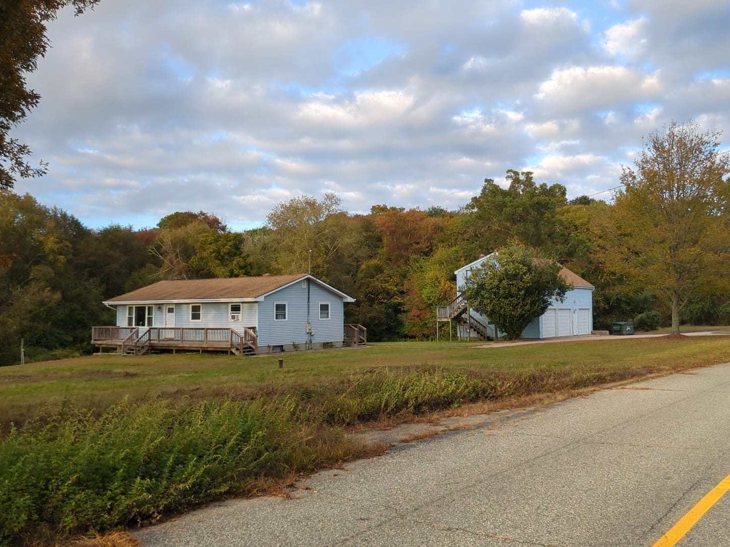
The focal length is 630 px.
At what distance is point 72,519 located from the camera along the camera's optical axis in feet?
15.7

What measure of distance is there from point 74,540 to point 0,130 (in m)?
7.75

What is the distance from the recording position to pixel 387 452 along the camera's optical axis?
7476 millimetres

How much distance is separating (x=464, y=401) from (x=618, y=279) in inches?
1560

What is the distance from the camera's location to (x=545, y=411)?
10233 mm

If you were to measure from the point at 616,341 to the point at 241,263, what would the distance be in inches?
1196

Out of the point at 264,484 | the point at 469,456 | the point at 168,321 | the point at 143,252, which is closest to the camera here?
the point at 264,484

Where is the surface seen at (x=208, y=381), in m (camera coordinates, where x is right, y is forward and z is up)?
(-3.93, 15.98, -2.71)

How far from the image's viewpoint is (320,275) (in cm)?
4957

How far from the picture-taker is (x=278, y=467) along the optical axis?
6.45m

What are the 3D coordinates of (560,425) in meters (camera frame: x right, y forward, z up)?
(2.79, 8.84, -2.17)

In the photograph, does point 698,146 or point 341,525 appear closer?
point 341,525

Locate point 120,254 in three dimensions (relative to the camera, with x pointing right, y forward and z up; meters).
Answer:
(-20.53, 53.94, 1.65)

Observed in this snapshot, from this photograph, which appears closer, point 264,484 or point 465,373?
point 264,484

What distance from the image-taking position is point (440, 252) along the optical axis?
51.3 meters

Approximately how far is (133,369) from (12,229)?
25992 millimetres

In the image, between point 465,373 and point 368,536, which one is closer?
point 368,536

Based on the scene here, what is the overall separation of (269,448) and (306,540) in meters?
2.21

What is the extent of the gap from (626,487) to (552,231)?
4818 centimetres

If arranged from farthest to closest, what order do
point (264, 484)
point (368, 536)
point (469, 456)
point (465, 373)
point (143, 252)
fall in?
point (143, 252), point (465, 373), point (469, 456), point (264, 484), point (368, 536)

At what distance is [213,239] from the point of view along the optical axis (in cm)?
5221

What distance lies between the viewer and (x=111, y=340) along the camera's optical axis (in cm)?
3749

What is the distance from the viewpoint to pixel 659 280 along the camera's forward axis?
32.0 metres
